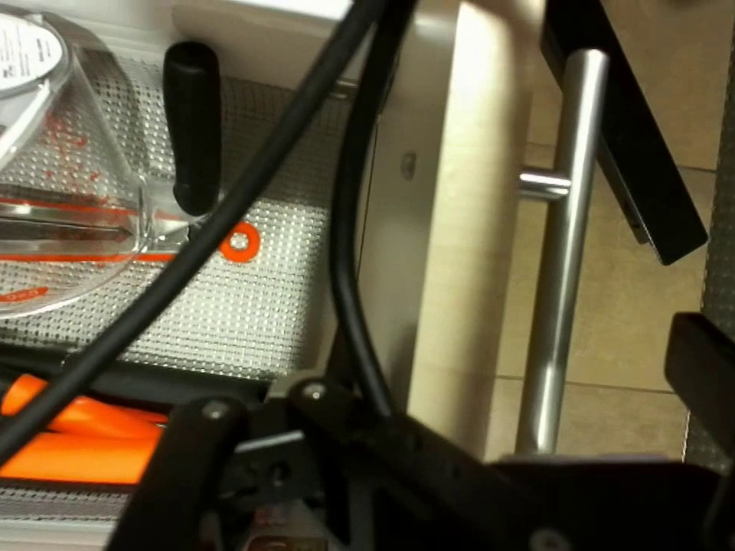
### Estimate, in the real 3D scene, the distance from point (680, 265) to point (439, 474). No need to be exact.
91 cm.

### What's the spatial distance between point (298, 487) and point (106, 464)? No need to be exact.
22 cm.

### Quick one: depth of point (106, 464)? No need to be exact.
29 cm.

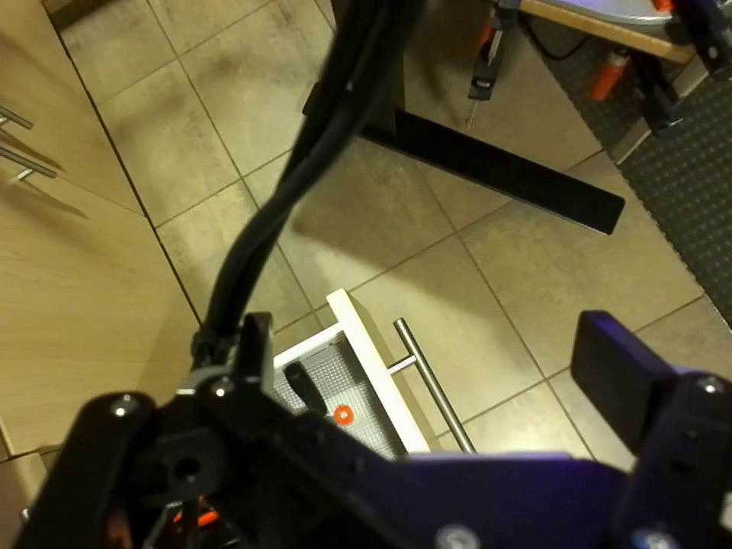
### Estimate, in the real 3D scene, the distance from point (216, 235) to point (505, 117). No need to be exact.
72 cm.

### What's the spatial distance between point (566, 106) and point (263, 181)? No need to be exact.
70 cm.

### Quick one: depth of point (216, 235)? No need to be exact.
134 cm.

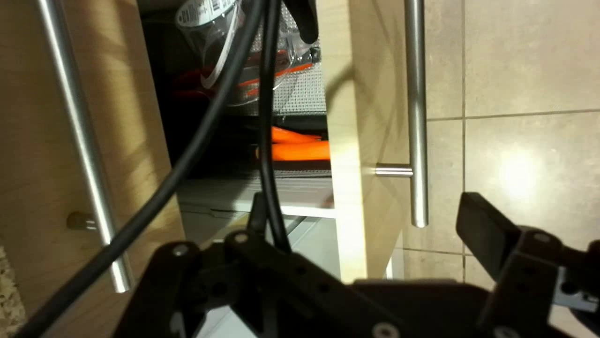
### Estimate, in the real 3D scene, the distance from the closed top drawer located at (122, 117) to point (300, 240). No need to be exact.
20 cm.

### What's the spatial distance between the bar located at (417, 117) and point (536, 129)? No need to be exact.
74 cm.

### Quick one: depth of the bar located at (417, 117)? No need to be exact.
22 cm.

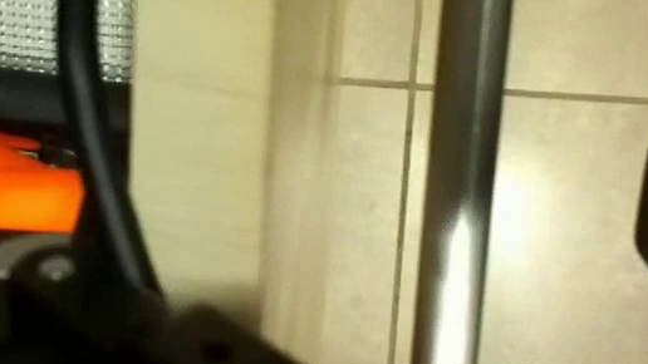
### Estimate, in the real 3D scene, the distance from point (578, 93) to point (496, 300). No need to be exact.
21 cm.

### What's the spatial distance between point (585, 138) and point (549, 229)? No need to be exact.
9 cm.

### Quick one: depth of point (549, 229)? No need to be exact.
89 cm.

